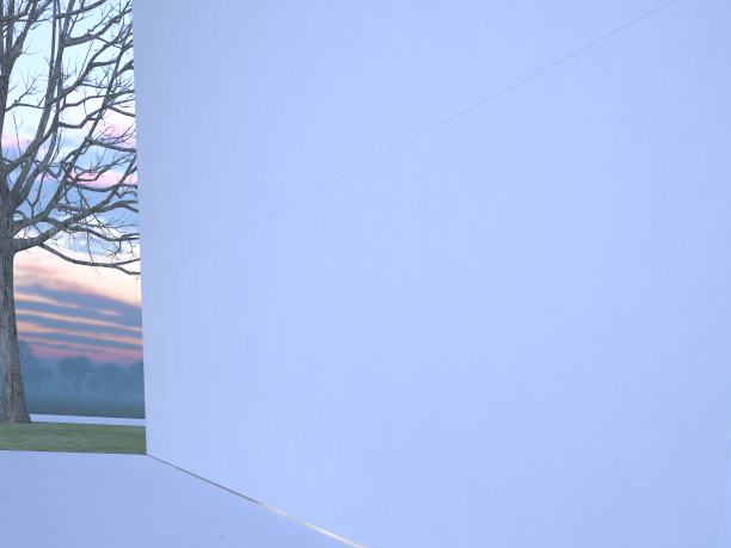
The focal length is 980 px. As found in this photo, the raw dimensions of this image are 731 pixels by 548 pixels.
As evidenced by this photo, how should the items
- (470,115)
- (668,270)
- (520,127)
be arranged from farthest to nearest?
1. (470,115)
2. (520,127)
3. (668,270)

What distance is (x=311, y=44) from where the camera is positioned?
4.88 meters

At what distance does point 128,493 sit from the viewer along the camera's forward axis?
5643 mm

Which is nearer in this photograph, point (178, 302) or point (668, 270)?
point (668, 270)

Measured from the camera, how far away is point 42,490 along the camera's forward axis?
5.60 meters

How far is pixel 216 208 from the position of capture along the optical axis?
651 cm

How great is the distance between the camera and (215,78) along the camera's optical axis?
657cm

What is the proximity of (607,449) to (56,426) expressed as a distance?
12.4 m

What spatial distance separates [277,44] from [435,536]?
2.77 m

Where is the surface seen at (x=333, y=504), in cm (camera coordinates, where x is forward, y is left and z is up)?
(427, 15, -90)

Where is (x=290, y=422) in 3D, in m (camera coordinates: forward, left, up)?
(4.93, 0.37, -0.65)

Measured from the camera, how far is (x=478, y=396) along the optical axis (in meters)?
3.10

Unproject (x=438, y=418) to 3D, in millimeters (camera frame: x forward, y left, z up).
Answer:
(3352, -235, -427)

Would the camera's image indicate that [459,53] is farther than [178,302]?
No

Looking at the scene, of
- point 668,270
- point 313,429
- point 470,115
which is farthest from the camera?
point 313,429

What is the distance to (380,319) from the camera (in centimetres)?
391

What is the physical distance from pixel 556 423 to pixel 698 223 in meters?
0.64

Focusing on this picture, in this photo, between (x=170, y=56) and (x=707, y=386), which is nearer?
(x=707, y=386)

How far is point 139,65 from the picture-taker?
9.11m

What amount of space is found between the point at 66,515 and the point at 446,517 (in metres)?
2.12

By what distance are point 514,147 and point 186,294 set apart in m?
4.59

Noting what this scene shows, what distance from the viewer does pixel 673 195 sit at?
235cm

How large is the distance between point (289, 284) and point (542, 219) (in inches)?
91.6
